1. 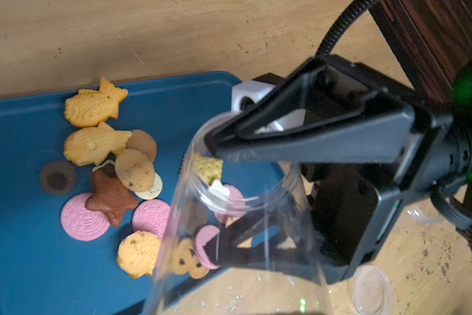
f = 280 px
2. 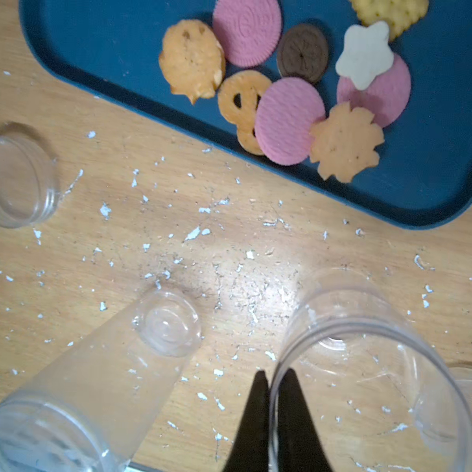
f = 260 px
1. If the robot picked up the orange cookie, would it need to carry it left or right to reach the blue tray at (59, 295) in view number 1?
Left
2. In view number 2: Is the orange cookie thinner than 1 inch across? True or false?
False
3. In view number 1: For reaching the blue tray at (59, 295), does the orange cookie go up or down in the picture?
Down
